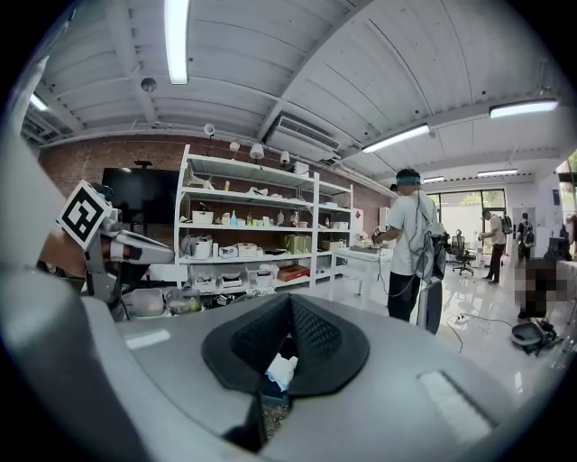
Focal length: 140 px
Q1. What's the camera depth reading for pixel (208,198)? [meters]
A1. 1.82

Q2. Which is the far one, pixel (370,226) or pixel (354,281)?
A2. pixel (370,226)

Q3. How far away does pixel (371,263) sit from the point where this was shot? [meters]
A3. 1.15

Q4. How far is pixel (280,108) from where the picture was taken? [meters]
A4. 1.52

